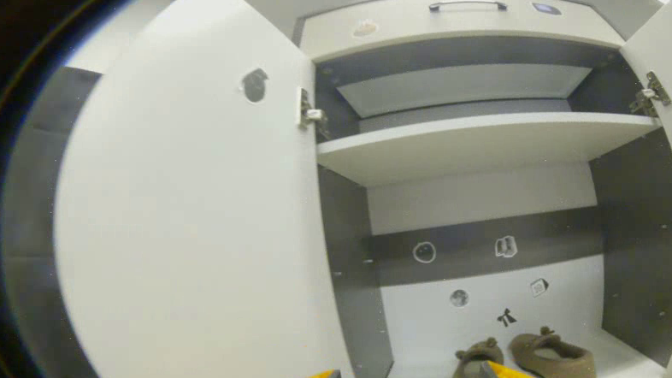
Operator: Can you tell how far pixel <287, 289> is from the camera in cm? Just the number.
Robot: 23.2
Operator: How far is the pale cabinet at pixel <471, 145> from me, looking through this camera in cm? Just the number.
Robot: 36.5
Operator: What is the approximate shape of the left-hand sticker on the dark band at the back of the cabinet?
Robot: Roughly round
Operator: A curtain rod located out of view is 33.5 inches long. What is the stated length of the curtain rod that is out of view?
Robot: The stated length of the curtain rod is 33.5 inches.
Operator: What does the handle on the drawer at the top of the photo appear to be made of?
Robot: Metal, by appearance
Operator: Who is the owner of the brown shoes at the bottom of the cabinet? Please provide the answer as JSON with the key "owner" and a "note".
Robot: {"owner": null, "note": "The owner of the shoes cannot be determined from the photo."}
